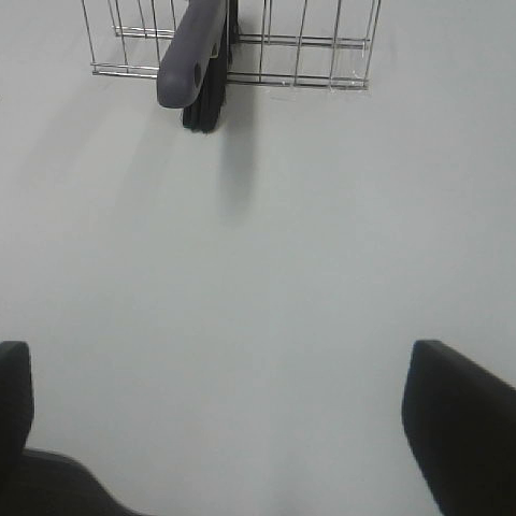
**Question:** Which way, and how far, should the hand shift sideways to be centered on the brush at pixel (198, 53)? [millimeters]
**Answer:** left 8 mm

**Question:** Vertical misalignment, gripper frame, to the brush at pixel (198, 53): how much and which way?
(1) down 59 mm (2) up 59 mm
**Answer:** (2) up 59 mm

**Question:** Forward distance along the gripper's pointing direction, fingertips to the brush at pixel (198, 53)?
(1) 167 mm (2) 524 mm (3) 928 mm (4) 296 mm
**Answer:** (4) 296 mm

